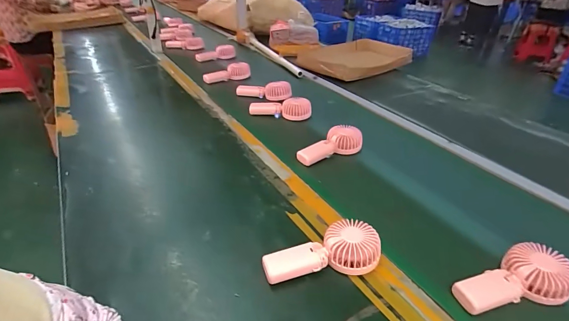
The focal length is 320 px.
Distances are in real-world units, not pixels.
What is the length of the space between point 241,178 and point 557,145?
86.4 cm

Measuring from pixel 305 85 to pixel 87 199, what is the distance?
78.2 centimetres

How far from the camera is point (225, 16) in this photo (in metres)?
1.816

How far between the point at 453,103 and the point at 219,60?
37.19 inches

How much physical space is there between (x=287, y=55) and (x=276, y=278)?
118.5 centimetres

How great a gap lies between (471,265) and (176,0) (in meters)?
2.646

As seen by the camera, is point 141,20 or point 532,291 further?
point 141,20

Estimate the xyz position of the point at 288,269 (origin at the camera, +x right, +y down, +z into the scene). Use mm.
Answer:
(5, 158, 462)

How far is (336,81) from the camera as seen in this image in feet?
4.008

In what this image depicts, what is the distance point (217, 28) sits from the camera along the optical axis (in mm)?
1881

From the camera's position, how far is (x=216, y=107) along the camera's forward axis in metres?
0.968

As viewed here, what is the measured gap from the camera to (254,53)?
1481mm

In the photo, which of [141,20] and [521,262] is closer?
[521,262]

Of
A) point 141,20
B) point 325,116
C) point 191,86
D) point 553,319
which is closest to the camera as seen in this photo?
point 553,319

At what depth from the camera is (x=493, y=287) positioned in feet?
1.497

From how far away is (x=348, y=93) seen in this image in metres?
1.089

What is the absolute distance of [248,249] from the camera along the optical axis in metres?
0.516

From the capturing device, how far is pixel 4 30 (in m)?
1.844

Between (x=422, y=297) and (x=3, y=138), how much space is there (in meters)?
2.352

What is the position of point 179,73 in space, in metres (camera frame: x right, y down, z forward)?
(-0.402, -0.334, 1.217)

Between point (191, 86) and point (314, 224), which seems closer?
point (314, 224)

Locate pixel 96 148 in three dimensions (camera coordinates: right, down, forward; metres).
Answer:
(-0.459, -0.030, 0.773)

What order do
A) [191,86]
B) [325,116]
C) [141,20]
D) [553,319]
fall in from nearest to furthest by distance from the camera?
[553,319], [325,116], [191,86], [141,20]
